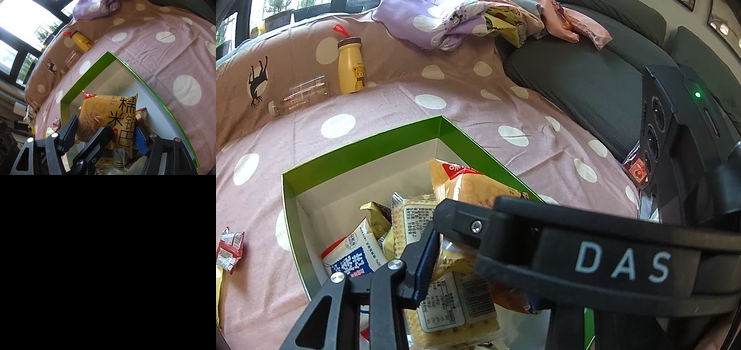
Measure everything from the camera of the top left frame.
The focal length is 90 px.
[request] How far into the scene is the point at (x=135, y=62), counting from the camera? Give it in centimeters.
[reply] 23.5 centimeters
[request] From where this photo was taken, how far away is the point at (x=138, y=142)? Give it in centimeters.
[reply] 7.8 centimeters
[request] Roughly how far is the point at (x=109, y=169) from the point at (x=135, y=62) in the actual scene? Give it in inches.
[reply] 9.8 inches
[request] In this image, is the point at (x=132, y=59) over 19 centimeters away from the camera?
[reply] yep
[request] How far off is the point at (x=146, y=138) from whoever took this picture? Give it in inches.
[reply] 2.6 inches
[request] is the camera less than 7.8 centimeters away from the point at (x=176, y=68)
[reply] nope
